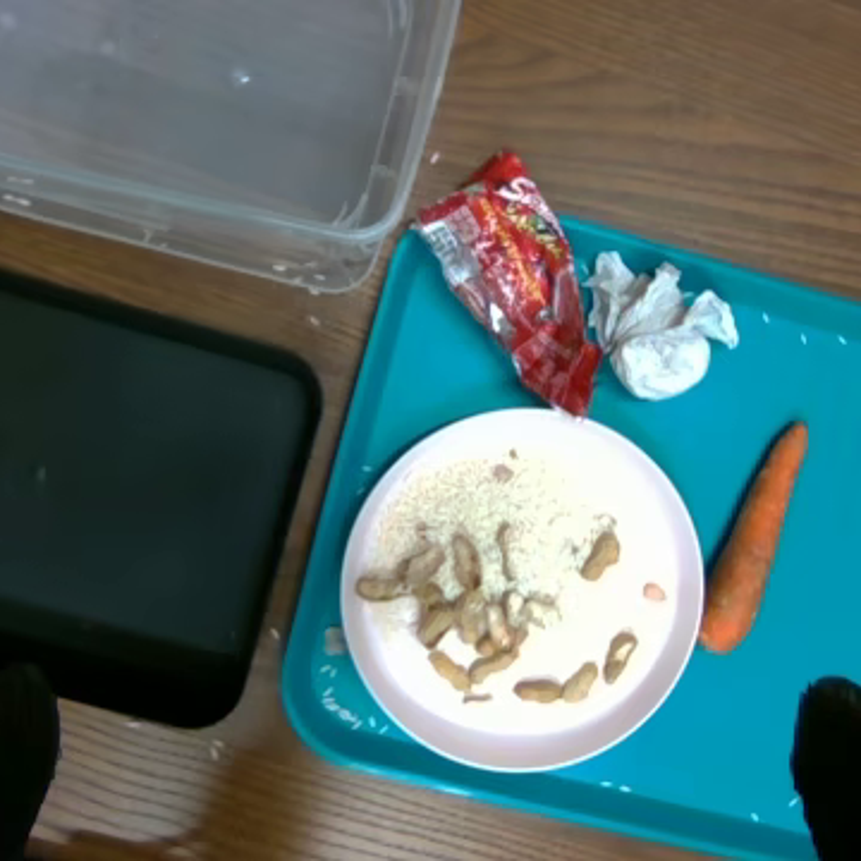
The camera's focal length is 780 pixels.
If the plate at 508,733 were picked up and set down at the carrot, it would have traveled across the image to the right.
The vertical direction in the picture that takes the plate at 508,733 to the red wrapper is up.
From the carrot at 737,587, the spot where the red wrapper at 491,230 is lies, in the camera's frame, 12.7 centimetres left, 17.9 centimetres up and 1.2 centimetres back.
